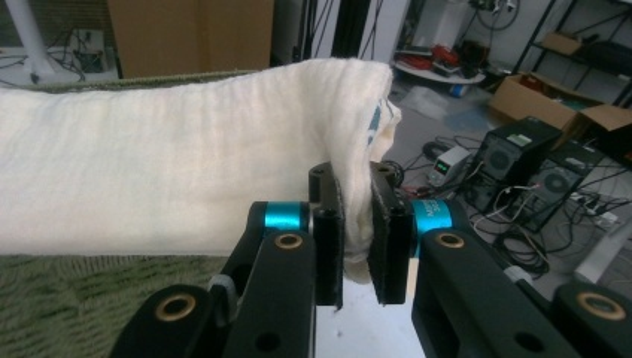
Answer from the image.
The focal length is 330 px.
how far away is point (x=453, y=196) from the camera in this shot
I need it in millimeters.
Depth: 1540 millimeters.
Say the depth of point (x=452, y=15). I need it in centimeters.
Approximately 261.3 centimeters.
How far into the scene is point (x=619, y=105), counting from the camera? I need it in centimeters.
About 210.2 centimeters from the camera.
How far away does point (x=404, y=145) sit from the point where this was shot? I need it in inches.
About 76.9 inches from the camera.
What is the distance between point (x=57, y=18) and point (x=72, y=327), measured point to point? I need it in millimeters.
2216 millimeters or so.
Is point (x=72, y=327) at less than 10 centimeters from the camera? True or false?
False
